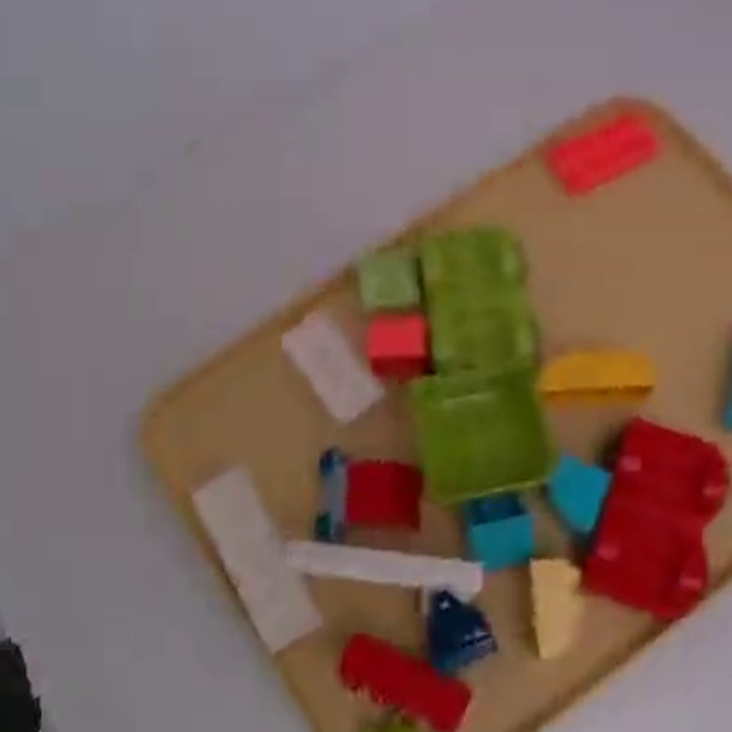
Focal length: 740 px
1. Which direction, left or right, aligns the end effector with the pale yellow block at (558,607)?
Right
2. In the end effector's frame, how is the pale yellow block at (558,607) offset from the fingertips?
Right: 8.4 cm, down: 17.2 cm and forward: 21.3 cm
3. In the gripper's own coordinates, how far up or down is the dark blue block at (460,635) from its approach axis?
Down: 18.2 cm
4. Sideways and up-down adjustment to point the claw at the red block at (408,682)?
Right: 0.9 cm and down: 19.9 cm
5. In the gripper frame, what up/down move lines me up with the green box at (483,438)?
Down: 10.7 cm
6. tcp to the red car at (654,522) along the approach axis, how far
Approx. 24.2 cm
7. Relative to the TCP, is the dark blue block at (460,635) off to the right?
Yes
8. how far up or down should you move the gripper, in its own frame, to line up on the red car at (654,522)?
Down: 14.2 cm
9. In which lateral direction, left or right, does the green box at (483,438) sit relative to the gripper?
Right
